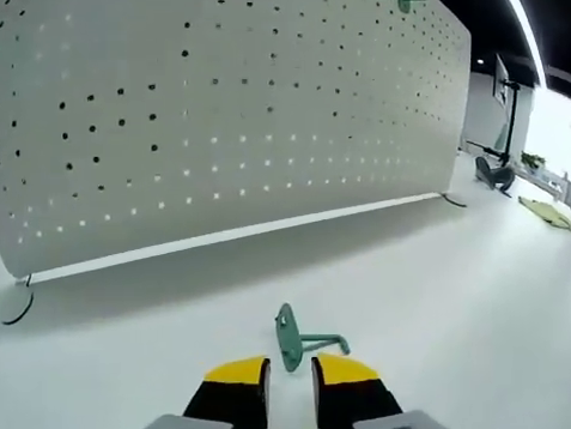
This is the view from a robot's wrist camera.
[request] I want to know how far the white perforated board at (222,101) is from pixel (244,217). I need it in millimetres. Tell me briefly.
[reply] About 117 millimeters apart.
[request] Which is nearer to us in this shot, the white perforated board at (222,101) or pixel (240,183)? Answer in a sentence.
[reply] The white perforated board at (222,101) is nearer the lens.
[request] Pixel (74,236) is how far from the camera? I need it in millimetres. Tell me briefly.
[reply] Around 169 millimeters.
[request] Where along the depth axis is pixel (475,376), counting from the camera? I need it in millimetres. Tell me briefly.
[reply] Roughly 111 millimeters from the viewpoint.
